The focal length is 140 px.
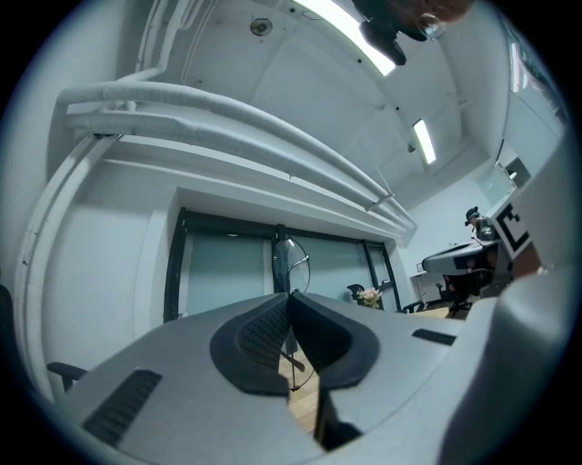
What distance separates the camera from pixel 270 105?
1391 mm

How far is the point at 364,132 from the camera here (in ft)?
5.987

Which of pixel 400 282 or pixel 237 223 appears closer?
pixel 237 223

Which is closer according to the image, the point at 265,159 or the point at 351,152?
the point at 265,159

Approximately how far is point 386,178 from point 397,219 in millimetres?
1315

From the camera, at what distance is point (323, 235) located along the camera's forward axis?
1736 millimetres

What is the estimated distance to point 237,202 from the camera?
0.973 m

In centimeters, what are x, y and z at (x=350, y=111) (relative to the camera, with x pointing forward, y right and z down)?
(151.9, 87.5, -172.6)

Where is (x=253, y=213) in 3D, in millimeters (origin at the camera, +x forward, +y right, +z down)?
(1134, -312, -137)

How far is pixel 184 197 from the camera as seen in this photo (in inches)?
31.94

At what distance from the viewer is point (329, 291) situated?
4.798ft

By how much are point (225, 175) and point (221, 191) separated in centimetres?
15.5

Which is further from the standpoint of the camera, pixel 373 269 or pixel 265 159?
pixel 373 269

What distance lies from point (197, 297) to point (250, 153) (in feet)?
3.489

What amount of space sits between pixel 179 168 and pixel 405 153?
373.9 cm

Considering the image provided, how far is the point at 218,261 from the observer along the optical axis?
100.3 cm

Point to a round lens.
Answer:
[289,262]

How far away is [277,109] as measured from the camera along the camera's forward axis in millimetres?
1448
